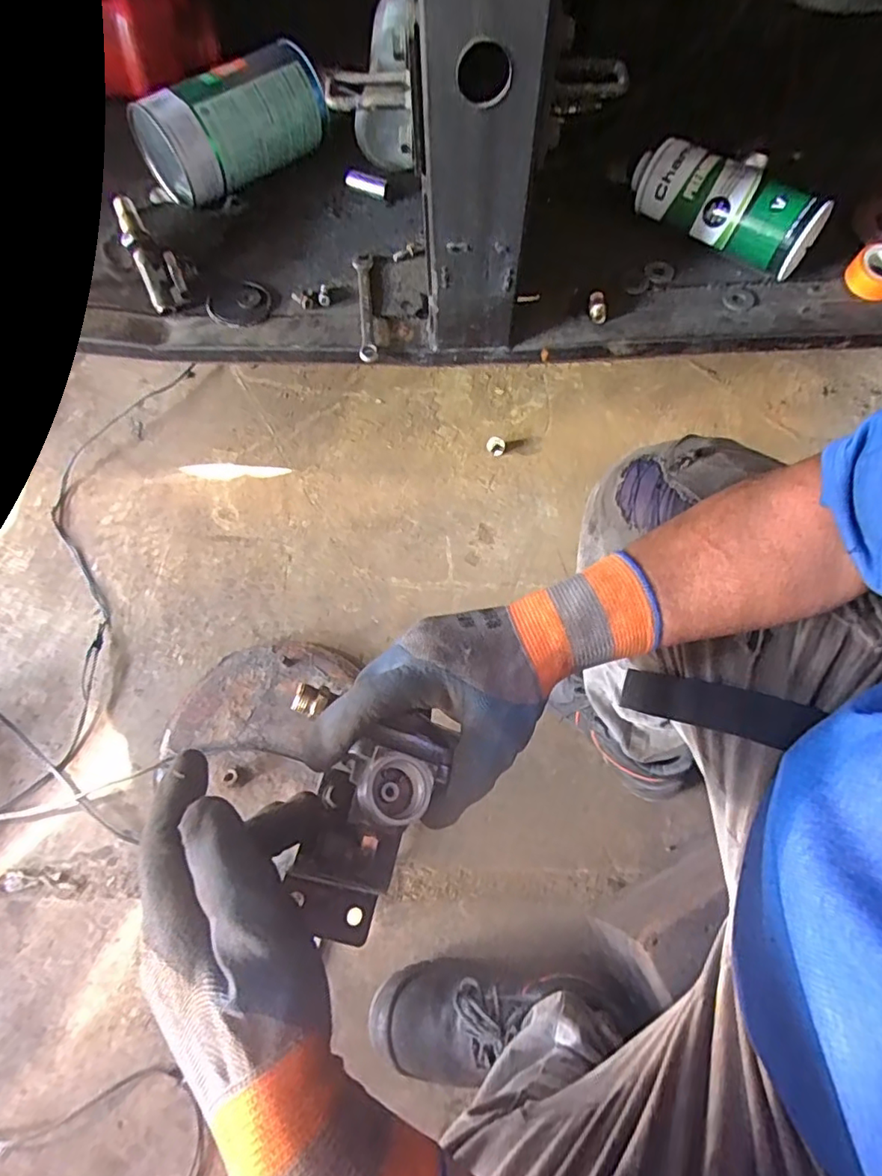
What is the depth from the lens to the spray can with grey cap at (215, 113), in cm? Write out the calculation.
Opposite edges: (145, 165), (324, 90)
Physical size across the line of sight: about 19.0 cm
Size in pixels = sqrt((324 - 145)^2 + (165 - 90)^2) = 194 px
Focal length: about 550 px
Depth = focal length * physical size / size in pixels = 550 * 19.0 / 194 = 53.9 cm
